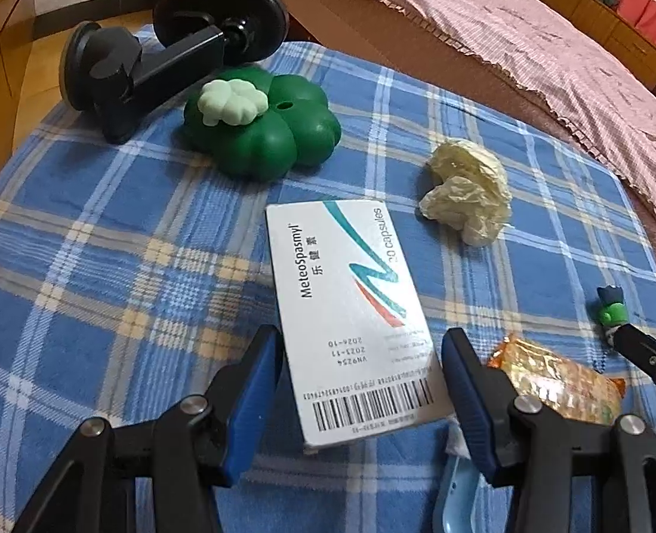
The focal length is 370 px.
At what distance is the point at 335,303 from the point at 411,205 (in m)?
0.12

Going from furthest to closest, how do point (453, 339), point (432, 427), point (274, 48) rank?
point (274, 48)
point (432, 427)
point (453, 339)

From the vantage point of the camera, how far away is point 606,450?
0.189ft

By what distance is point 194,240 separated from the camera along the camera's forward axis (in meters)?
0.17

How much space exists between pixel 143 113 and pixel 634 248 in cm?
42.6

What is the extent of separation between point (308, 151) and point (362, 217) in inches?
3.18

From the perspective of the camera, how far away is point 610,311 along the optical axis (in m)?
0.20

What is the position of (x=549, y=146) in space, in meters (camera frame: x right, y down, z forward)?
(0.227, -0.122, 0.314)

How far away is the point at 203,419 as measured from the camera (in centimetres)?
7.6

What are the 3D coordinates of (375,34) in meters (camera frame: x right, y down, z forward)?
(0.123, -0.673, 0.907)

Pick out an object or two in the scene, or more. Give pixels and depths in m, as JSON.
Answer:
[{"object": "crumpled cream paper", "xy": [466, 192], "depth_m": 0.195}, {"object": "white medicine box", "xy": [353, 311], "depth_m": 0.119}, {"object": "blue plaid table", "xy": [72, 264], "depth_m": 0.148}, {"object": "green clover-shaped toy", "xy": [263, 126], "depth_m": 0.185}, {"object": "black phone mount", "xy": [175, 66], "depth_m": 0.183}, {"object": "orange snack wrapper", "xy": [556, 380], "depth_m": 0.151}]

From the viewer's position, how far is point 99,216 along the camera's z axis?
165 mm

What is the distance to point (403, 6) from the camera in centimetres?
79.7

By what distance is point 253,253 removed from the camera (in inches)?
6.92

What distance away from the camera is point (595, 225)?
26.5 cm

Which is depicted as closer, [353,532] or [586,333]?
[353,532]

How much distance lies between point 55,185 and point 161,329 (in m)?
0.11

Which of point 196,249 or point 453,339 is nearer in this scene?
point 453,339
